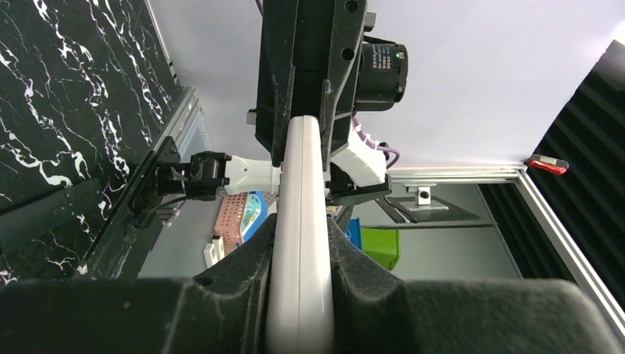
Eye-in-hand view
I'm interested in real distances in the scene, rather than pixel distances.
spatial distance the spot at (x=165, y=98) to the spot at (x=369, y=102): 507 mm.
shallower of the spot at (x=381, y=101) and the spot at (x=532, y=150): The spot at (x=381, y=101).
estimated depth of the spot at (x=140, y=234): 565 mm.
